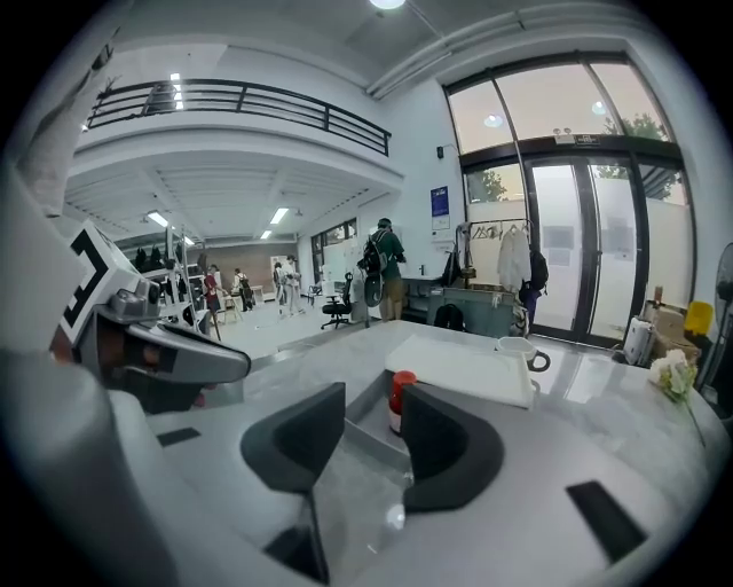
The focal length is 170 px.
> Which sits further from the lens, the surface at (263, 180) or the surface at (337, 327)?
the surface at (337, 327)
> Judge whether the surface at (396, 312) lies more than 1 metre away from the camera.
yes
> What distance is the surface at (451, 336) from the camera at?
0.59 metres
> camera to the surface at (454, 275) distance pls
2.35 metres
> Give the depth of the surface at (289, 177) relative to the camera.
2.50 metres
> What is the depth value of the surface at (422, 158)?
2.47 metres
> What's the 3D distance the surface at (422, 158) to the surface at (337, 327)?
3.61 metres
